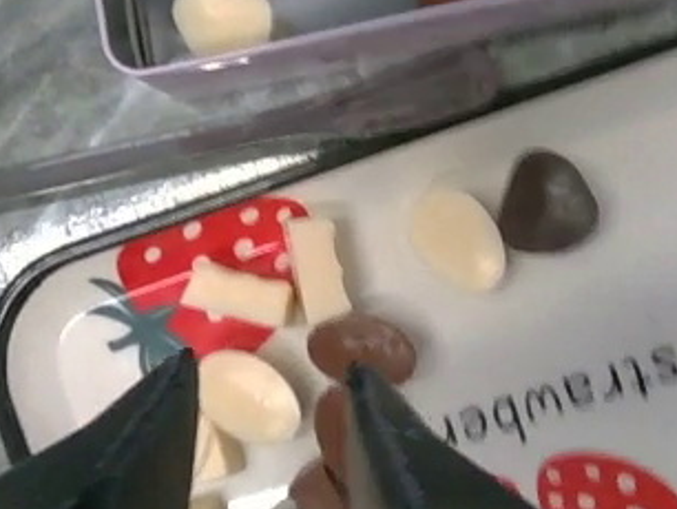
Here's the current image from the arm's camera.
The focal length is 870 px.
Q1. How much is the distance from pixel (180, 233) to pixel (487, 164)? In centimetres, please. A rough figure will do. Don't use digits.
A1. eleven centimetres

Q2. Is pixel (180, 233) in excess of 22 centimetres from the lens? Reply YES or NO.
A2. YES

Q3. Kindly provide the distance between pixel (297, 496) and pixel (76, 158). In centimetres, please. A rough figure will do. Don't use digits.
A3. fifteen centimetres

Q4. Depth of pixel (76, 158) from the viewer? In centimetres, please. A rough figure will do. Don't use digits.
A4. thirty-two centimetres

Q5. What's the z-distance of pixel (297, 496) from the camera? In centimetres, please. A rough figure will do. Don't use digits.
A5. twenty-nine centimetres

